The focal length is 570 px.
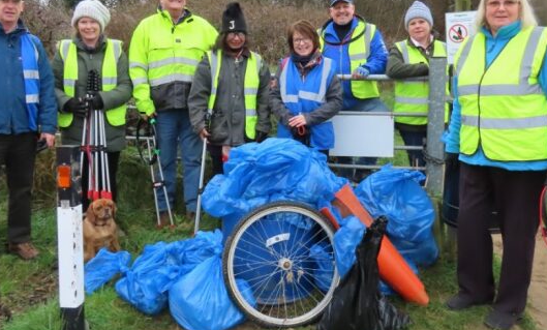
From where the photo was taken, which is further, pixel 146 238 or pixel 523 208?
pixel 146 238

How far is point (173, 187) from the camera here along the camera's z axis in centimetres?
530

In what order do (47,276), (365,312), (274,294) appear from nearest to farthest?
(365,312) < (274,294) < (47,276)

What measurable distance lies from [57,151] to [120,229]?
2.28 m

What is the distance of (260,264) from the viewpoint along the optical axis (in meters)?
3.57

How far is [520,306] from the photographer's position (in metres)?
3.39

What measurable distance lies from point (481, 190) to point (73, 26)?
3.43 metres

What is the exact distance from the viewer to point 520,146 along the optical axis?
3.11 m

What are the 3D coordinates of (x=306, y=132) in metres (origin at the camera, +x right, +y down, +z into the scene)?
(0.26, -0.26, 4.53)

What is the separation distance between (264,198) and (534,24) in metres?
1.88

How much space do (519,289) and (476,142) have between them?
0.91 meters

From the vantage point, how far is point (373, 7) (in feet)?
77.7

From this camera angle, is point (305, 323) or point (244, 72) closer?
point (305, 323)

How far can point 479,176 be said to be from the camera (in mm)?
3437

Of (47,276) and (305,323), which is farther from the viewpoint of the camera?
(47,276)

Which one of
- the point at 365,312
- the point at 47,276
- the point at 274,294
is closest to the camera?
the point at 365,312

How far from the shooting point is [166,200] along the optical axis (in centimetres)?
516

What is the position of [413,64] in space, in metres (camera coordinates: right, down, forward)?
(1.14, -0.82, 4.61)

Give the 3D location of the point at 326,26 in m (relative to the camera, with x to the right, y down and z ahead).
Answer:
(0.47, -1.24, 5.07)

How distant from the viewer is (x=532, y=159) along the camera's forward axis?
3.10m

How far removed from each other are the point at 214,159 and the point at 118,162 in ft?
3.66

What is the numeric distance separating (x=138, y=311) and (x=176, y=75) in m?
2.13

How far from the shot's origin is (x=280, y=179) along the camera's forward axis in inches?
143
